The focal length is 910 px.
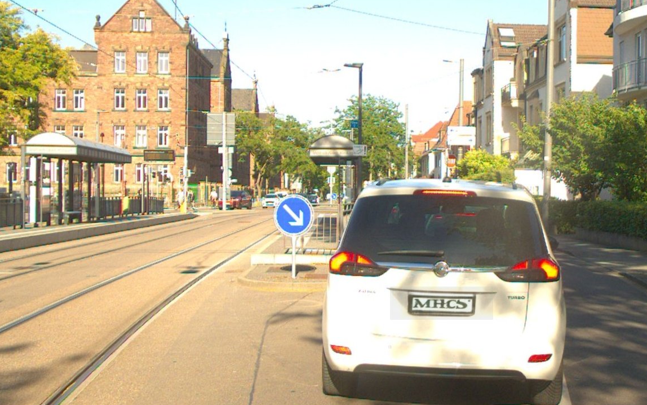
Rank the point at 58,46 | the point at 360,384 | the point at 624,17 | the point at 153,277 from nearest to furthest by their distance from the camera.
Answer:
the point at 360,384 → the point at 153,277 → the point at 624,17 → the point at 58,46

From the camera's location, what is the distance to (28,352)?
9.10 meters

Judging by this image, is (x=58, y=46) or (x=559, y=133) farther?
(x=58, y=46)

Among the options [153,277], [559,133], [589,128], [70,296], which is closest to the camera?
[70,296]

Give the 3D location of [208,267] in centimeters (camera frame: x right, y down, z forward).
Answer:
(-237, 128, 1916)

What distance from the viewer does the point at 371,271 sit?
6.35 m

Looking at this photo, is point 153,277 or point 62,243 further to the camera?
point 62,243

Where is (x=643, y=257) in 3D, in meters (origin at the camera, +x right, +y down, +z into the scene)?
(8.02, 1.32, 22.24)

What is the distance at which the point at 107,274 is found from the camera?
17340mm

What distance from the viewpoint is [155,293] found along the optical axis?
14.4 m

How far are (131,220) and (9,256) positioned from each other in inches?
709

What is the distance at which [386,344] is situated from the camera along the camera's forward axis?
6.19 metres

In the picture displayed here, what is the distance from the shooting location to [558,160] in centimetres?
3446

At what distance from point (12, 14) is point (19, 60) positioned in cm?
274

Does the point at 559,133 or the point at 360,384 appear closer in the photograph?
the point at 360,384

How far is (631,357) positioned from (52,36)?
53.7 meters

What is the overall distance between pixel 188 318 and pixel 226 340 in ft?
6.16

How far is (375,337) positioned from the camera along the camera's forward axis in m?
6.27

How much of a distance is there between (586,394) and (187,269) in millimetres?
13329

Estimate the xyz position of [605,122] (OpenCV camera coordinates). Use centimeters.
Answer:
(960, -259, 3031)

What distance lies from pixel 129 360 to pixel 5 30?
5409cm

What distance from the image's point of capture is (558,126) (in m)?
34.0

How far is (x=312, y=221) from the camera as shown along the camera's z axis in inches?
706
